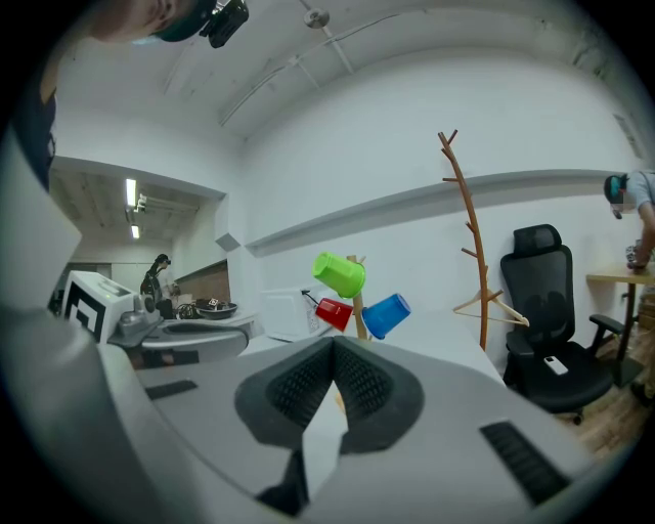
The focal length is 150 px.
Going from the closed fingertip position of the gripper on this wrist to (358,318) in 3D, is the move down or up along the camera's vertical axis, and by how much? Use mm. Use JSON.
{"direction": "down", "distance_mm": 72}

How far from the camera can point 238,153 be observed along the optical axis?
1.70m

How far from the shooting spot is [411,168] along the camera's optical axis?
0.84m

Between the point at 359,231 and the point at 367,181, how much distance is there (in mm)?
367

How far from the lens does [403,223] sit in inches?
39.17

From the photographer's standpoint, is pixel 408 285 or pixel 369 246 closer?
pixel 408 285

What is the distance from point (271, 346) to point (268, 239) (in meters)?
1.17

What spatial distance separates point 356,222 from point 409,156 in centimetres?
60.1

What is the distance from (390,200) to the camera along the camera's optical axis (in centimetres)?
97.0

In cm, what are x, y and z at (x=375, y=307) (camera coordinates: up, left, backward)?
(-9.1, -7.8, -28.0)

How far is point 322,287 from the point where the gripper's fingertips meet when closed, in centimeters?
68.2

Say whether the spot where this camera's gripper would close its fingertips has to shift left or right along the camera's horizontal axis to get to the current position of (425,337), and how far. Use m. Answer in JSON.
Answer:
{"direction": "right", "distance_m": 0.368}

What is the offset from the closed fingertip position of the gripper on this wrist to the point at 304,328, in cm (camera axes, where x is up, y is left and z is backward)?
(-24.2, 12.1, -51.7)

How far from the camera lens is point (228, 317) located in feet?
3.88

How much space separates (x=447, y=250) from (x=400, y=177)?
1.824 ft

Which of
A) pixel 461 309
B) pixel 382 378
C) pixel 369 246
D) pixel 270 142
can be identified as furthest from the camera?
pixel 270 142

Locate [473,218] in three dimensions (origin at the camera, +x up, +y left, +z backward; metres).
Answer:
(0.195, -0.657, -0.567)

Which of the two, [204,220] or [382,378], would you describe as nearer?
[382,378]

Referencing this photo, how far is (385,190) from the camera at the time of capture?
920mm

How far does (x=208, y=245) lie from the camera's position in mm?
2303

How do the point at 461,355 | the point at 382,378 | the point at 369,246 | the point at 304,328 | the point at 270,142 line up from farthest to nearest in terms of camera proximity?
the point at 270,142 > the point at 369,246 > the point at 304,328 > the point at 461,355 > the point at 382,378

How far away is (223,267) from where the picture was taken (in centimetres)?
215.6

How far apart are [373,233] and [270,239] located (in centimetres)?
106.4

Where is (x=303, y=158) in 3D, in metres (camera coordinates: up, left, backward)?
(0.938, 0.283, -1.256)

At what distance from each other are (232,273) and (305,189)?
4.326 ft

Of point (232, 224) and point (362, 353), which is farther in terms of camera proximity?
point (232, 224)

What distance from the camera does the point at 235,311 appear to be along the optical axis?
1375mm
